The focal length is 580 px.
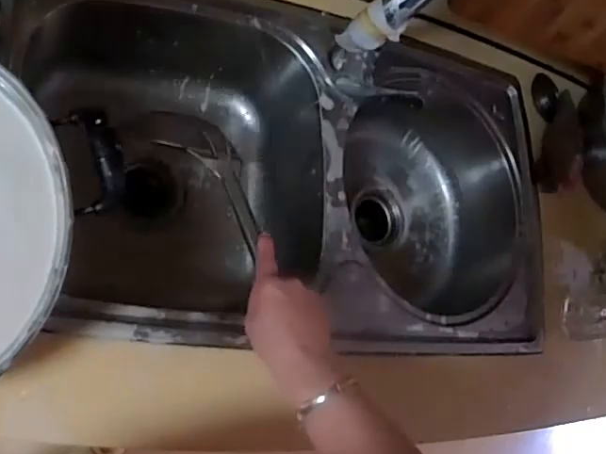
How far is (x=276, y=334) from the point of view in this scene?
0.505 m

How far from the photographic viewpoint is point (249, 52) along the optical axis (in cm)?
75.4

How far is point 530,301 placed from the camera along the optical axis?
2.735 ft

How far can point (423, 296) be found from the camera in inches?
35.85

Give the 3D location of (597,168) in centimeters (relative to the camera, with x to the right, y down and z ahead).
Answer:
(49.7, -8.8, 86.5)

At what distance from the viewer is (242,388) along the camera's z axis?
1.924ft

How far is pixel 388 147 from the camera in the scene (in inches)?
37.43

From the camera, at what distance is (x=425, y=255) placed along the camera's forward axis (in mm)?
956

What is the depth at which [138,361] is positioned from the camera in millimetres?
531

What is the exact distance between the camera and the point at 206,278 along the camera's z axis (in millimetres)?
866
